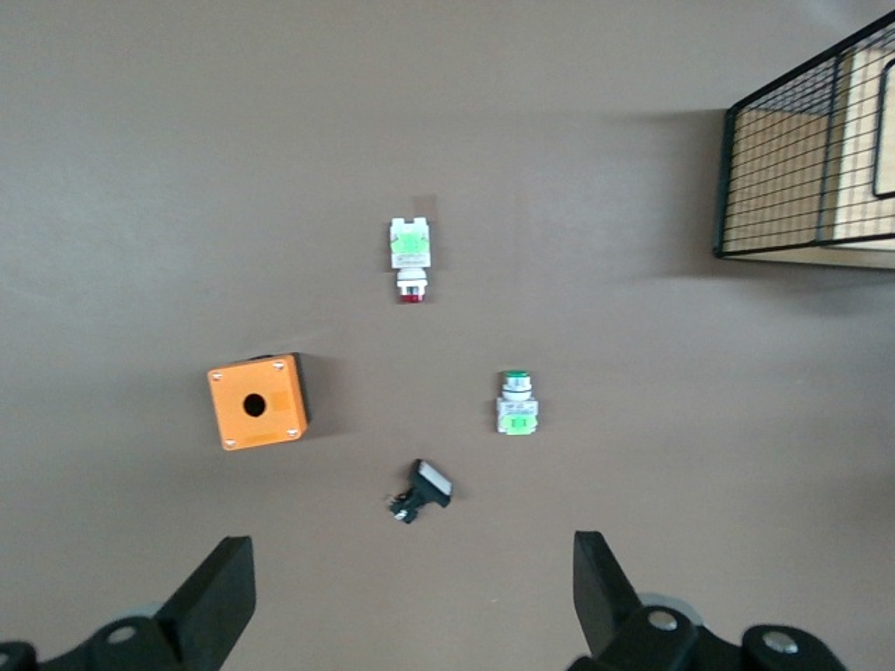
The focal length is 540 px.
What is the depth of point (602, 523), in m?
0.602
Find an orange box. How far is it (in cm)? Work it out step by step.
Pixel: (259, 399)
Endpoints: (214, 409), (304, 394)
Span in the image = √((304 − 214)² + (409 − 394)²) = 91 px
Physical span ≈ 8.1 cm
Distance from the camera = focal length × physical span ÷ span in the image = 540 × 8.1 ÷ 91 = 48.1 cm
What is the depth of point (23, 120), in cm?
51.4
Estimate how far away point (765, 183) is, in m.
0.511
